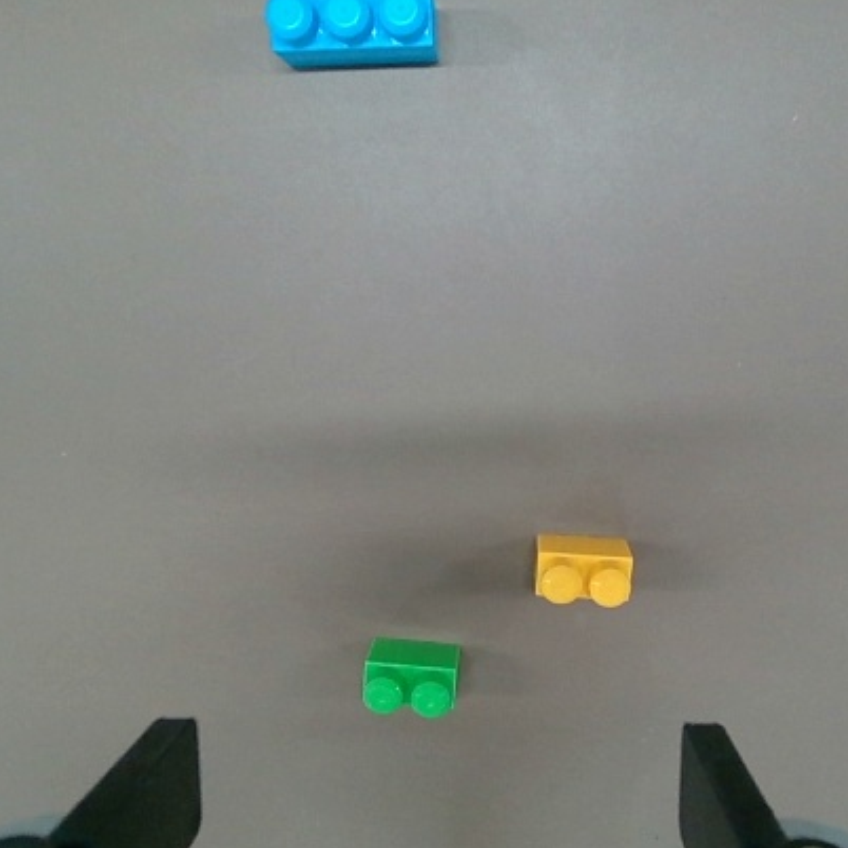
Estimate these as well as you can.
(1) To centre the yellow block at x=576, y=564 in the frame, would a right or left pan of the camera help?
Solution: right
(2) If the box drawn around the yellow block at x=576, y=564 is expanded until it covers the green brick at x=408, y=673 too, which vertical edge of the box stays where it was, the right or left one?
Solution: right
